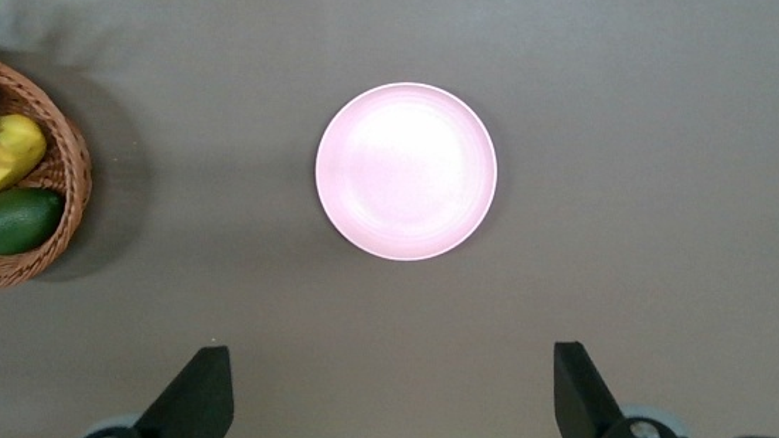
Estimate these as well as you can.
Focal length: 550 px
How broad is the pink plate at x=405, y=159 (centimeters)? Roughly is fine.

20

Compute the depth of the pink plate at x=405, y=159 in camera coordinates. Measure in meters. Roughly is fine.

0.62

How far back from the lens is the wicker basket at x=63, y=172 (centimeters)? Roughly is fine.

60

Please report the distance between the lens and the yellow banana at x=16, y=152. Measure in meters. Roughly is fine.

0.54

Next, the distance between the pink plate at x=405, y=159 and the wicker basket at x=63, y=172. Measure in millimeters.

377

